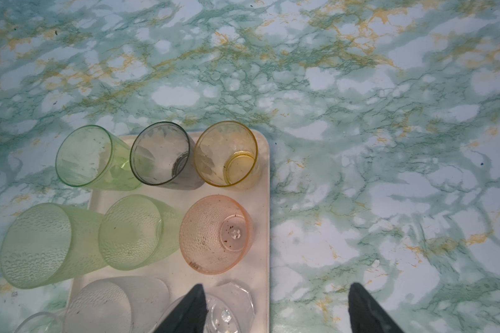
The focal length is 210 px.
- sideways alignment to the tray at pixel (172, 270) (centimeters; use signs: + is right): -14
